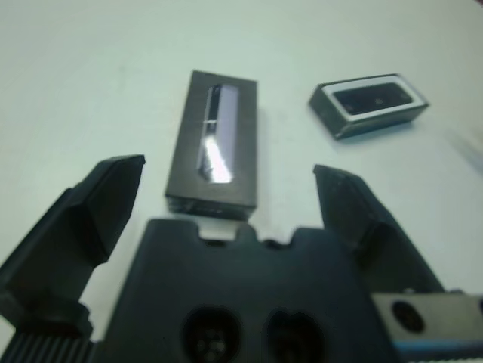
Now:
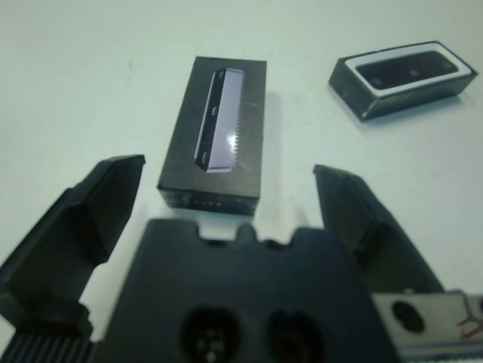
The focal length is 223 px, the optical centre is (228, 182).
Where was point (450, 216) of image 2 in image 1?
[405, 223]
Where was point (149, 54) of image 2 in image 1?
[140, 60]
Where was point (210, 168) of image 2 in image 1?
[211, 178]
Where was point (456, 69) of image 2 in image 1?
[412, 100]
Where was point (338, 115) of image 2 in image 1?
[316, 133]
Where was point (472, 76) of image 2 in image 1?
[425, 106]
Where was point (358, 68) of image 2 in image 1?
[334, 94]
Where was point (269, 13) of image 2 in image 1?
[255, 33]
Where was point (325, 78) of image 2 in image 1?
[304, 99]
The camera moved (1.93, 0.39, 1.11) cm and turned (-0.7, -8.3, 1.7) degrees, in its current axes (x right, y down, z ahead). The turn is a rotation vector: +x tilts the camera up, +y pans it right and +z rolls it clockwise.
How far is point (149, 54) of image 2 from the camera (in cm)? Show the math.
Match in image 1: (140, 60)
Lens distortion: small
Corrected for the turn = (140, 60) rotated by (0.7, 8.3, -1.7) degrees = (172, 64)
Shift in x = 172 − 149 = 23 px
Pixels from centre = 172 − 228 = -56 px
Depth = (focal length × move right − pixels from centre × move ahead) ÷ shift = (223 × 1.93 − (-56) × 1.11) ÷ 23 = (430.39 − (-62.16)) ÷ 23 = 492.55 ÷ 23 = 21.4 cm
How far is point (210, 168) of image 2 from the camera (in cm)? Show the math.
Match in image 1: (211, 178)
Lens distortion: small
Corrected for the turn = (211, 178) rotated by (0.7, 8.3, -1.7) degrees = (243, 175)
Shift in x = 243 − 210 = 33 px
Pixels from centre = 243 − 228 = 15 px
Depth = (focal length × move right − pixels from centre × move ahead) ÷ shift = (223 × 1.93 − 15 × 1.11) ÷ 33 = (430.39 − 16.65) ÷ 33 = 413.74 ÷ 33 = 12.5 cm
